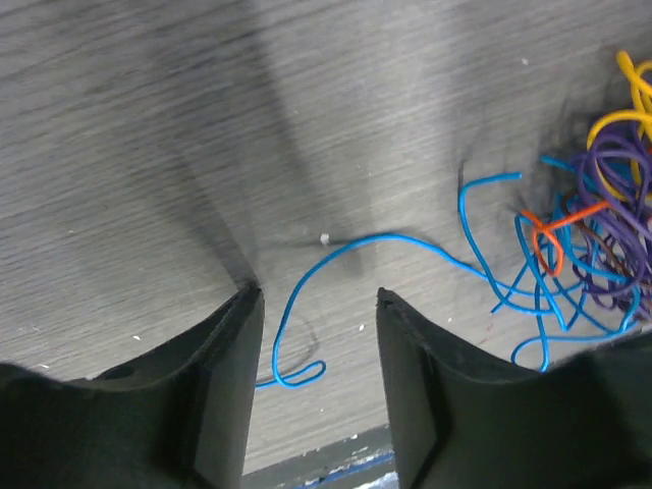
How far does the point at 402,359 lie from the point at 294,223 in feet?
0.189

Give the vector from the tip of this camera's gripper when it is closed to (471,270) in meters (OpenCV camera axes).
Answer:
(0.067, -0.008, 0.028)

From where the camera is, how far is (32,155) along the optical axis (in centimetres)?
9.6

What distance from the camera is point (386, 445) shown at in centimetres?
30.6

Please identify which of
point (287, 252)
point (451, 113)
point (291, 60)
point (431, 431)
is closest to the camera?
point (431, 431)

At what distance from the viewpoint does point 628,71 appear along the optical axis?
4.83 inches

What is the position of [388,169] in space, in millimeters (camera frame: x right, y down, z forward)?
(20, -25, 128)

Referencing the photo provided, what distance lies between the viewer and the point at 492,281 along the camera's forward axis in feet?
0.573

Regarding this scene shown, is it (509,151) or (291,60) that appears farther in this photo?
(509,151)

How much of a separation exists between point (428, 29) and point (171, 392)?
101 millimetres

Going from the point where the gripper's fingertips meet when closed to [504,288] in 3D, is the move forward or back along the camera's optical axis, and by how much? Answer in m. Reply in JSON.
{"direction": "forward", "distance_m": 0.045}

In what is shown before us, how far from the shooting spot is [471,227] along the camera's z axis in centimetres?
15.9

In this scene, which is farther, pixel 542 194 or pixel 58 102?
pixel 542 194

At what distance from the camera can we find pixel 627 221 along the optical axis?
0.437 ft

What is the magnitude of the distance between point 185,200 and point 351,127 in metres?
0.052

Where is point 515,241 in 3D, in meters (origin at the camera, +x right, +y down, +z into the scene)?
(0.082, -0.002, 0.173)

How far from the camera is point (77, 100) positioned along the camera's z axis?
0.091 metres

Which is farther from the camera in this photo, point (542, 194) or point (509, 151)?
point (542, 194)

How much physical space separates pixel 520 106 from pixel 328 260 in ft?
0.267

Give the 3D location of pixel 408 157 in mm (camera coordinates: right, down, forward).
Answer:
(26, -28, 127)

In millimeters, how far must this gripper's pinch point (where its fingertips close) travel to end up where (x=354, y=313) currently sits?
33

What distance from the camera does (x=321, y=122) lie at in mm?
111

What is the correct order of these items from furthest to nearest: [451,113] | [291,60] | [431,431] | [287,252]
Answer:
[287,252] → [451,113] → [291,60] → [431,431]

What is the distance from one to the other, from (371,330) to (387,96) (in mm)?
114

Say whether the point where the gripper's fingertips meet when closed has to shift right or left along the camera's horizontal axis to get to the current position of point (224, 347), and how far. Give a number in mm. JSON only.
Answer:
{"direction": "left", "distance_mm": 20}

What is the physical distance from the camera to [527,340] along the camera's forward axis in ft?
0.802

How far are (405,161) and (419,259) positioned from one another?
0.163 feet
